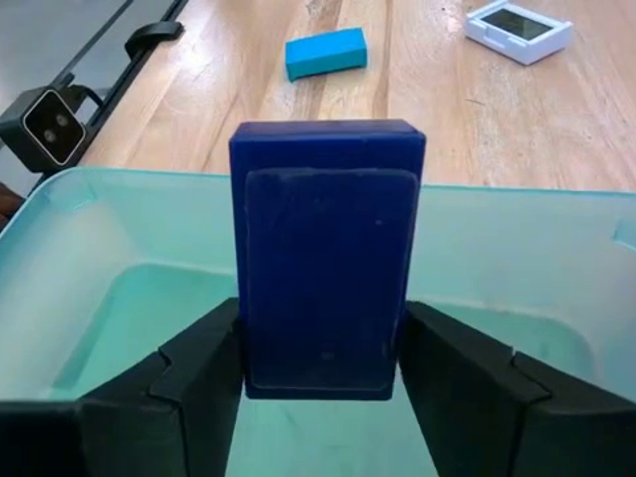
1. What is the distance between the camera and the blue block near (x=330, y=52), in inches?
12.6 inches.
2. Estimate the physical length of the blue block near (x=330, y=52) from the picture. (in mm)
60 millimetres.
